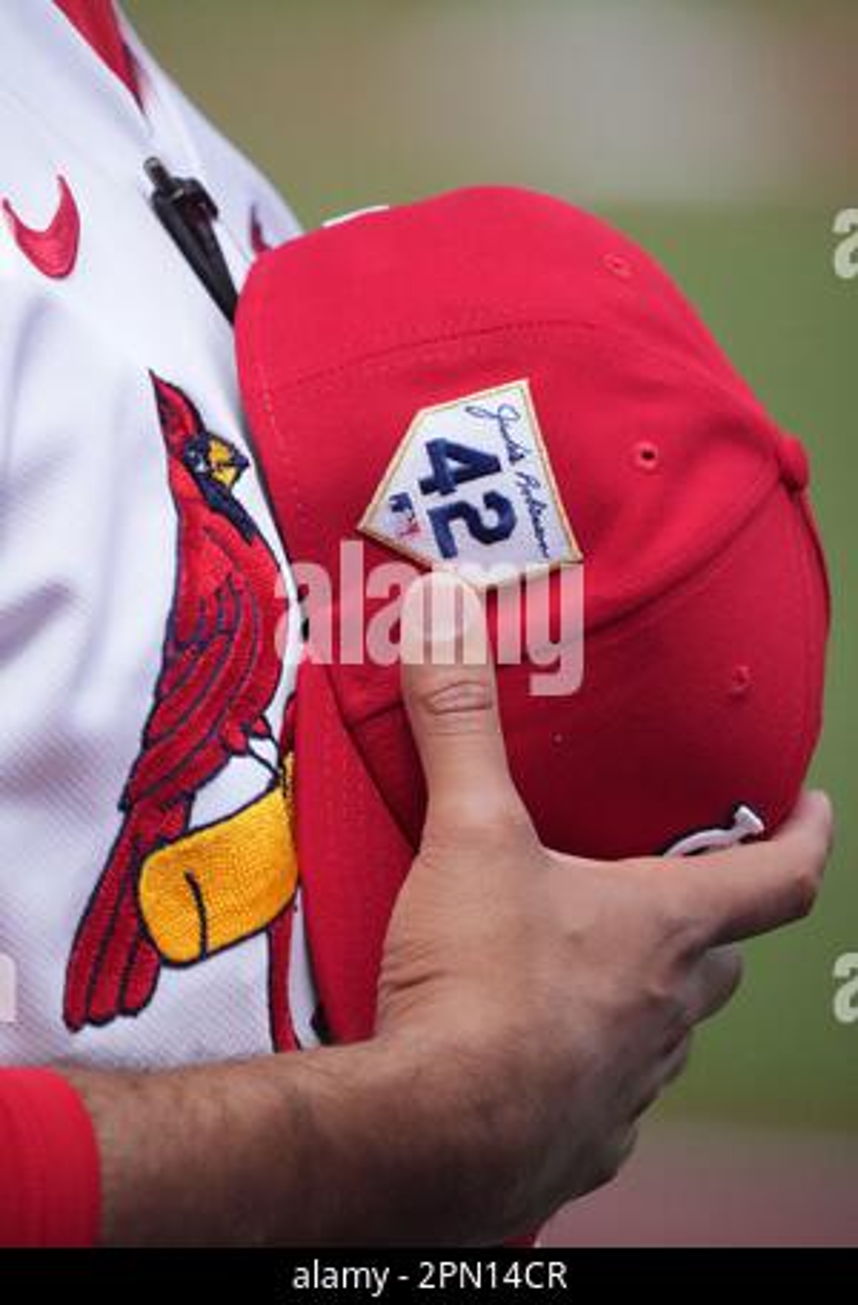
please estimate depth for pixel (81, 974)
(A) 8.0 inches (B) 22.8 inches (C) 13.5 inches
(B) 22.8 inches
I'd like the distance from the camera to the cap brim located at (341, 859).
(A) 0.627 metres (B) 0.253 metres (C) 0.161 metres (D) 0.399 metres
(A) 0.627 metres
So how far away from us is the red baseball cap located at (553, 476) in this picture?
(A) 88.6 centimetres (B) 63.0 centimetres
(B) 63.0 centimetres
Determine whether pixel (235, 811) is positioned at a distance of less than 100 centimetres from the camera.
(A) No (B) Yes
(B) Yes
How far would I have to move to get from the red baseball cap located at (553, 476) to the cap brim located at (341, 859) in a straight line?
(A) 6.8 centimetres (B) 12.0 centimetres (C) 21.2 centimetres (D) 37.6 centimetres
(B) 12.0 centimetres
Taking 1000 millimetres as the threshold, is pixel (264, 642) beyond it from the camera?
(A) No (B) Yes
(A) No
